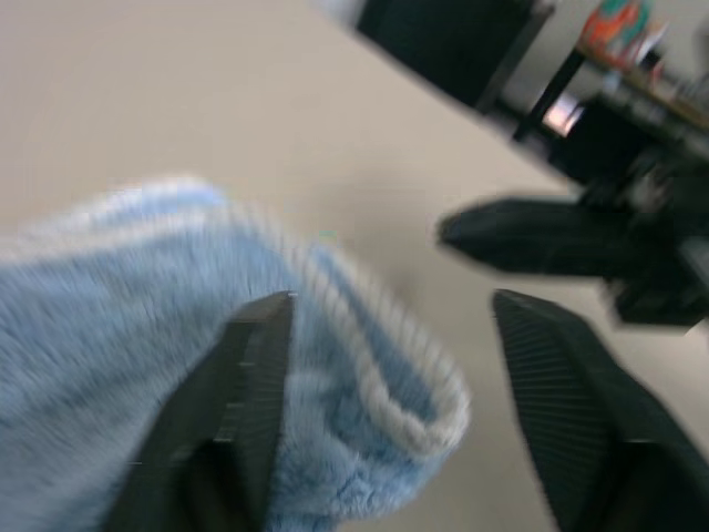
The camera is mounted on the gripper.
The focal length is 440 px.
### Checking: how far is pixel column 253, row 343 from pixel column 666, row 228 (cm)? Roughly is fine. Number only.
14

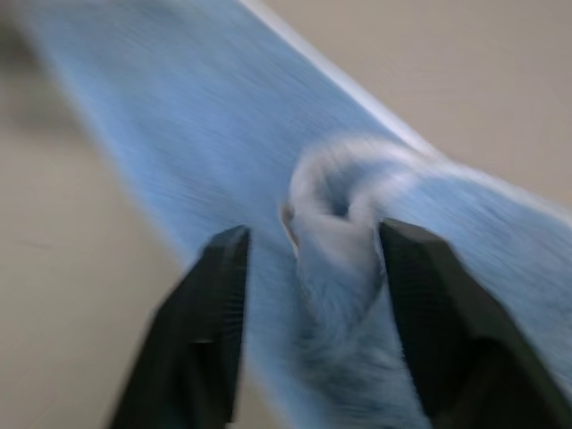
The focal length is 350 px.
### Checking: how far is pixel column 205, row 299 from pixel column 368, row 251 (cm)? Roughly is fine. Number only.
5

